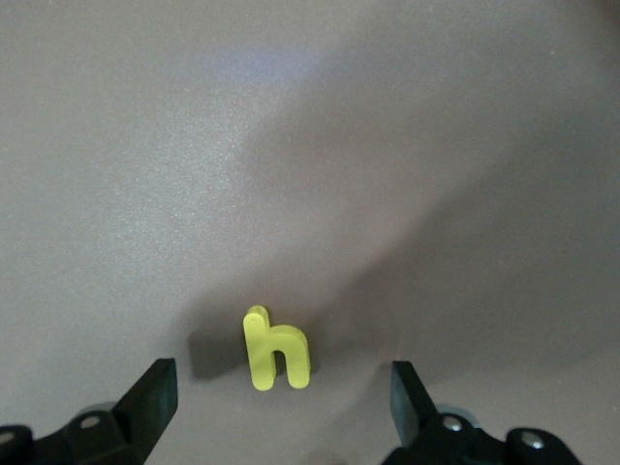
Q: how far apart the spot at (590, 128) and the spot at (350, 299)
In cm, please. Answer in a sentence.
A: I get 10 centimeters.
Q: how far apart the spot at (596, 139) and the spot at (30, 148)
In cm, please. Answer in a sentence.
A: I get 21 centimeters.
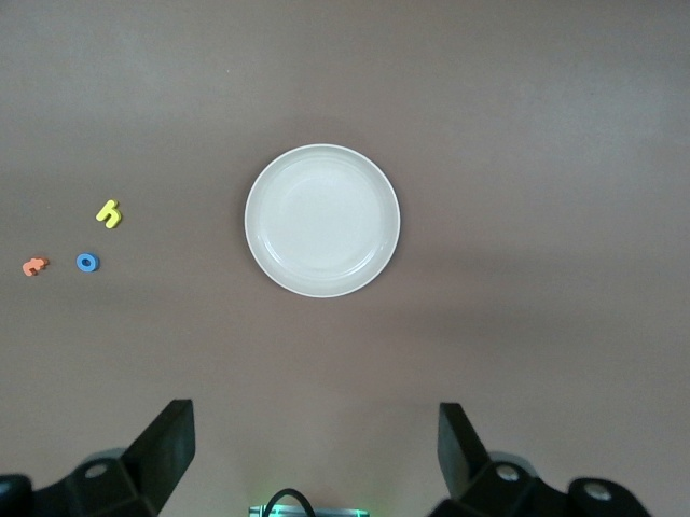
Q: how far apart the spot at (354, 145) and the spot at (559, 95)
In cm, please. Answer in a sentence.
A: I get 27 centimeters.
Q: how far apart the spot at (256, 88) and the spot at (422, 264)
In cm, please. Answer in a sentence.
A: I get 31 centimeters.
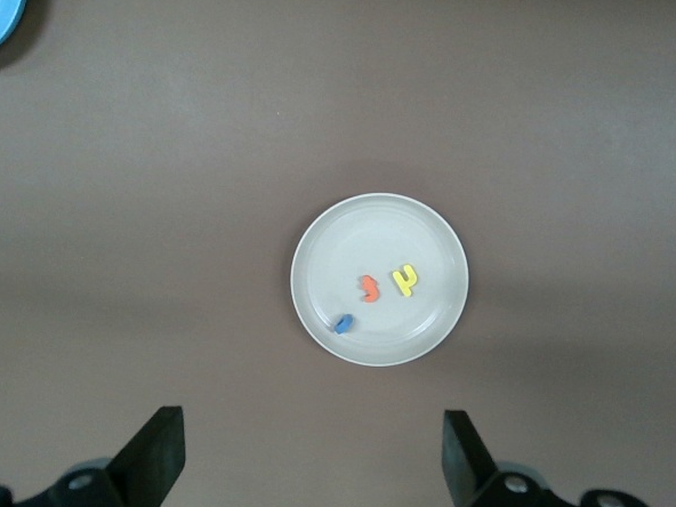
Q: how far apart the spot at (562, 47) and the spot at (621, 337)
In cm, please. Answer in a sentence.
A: I get 33 centimeters.
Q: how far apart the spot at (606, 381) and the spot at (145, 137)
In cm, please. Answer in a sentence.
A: I get 61 centimeters.
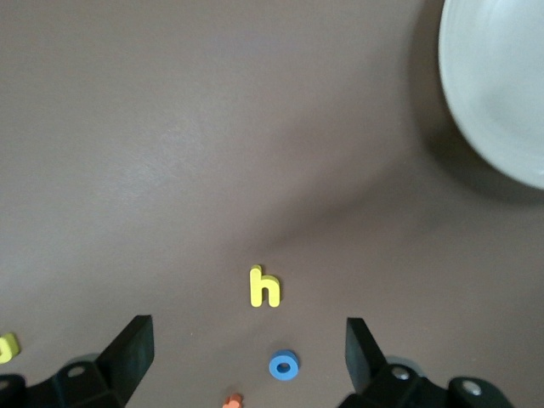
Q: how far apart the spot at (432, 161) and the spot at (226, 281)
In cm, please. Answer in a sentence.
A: I get 19 centimeters.
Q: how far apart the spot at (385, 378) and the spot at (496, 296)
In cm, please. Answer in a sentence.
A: I get 22 centimeters.
